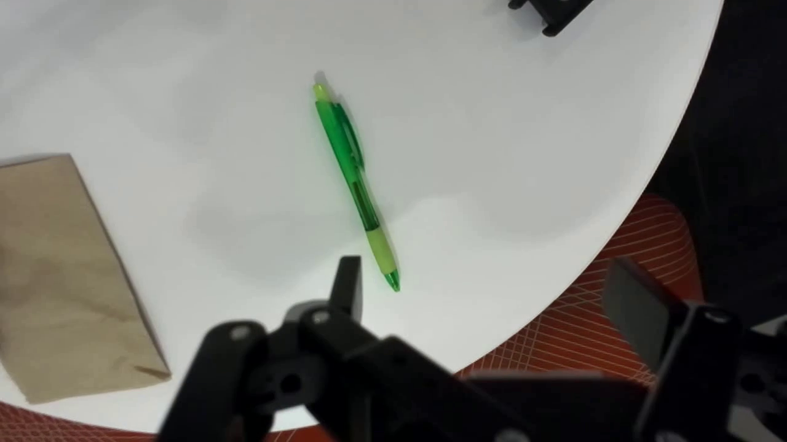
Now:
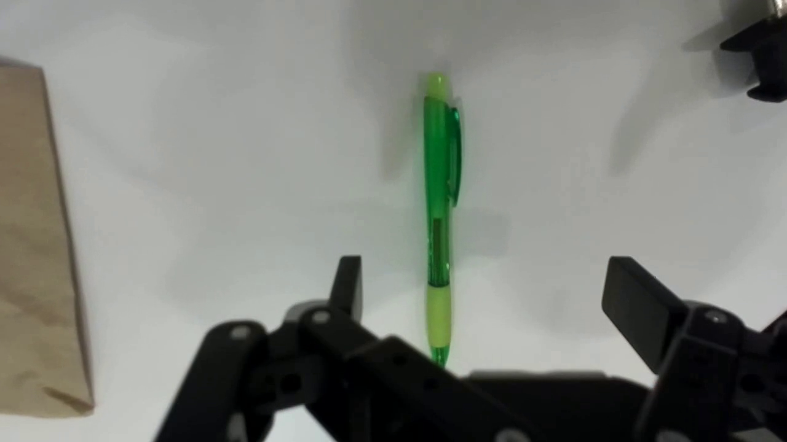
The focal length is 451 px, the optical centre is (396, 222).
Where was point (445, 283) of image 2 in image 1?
[376, 226]
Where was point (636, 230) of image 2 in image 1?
[503, 152]
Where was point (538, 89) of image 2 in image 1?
[392, 73]
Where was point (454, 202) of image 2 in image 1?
[362, 168]
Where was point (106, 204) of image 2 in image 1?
[135, 231]
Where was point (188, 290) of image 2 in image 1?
[206, 276]
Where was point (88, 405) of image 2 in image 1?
[166, 373]
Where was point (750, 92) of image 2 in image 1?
[543, 32]
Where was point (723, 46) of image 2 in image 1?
[510, 6]
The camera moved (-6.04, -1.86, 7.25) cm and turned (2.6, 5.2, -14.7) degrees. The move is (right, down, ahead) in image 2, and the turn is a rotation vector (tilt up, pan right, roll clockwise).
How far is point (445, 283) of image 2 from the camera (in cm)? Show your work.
Match in image 1: (376, 226)
Lens distortion: small
With the camera's turn undone = (376, 226) rotated by (-2.6, -5.2, 14.7) degrees = (332, 236)
Parallax in x = 332 − 445 = -113 px
Pixels from centre = 332 − 396 = -64 px
Depth = (focal length × move right − pixels from centre × move ahead) ÷ parallax = (451 × (-6.04) − (-64) × 7.25) ÷ (-113) = (-2724.04 − (-464)) ÷ (-113) = -2260.04 ÷ (-113) = 20.0 cm
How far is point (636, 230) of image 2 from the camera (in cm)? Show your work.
Match in image 1: (503, 152)
Lens distortion: small
With the camera's turn undone = (503, 152) rotated by (-2.6, -5.2, 14.7) degrees = (472, 197)
Parallax in x = 472 − 636 = -164 px
Pixels from centre = 472 − 396 = 76 px
Depth = (focal length × move right − pixels from centre × move ahead) ÷ parallax = (451 × (-6.04) − 76 × 7.25) ÷ (-164) = (-2724.04 − 551) ÷ (-164) = -3275.04 ÷ (-164) = 20.0 cm
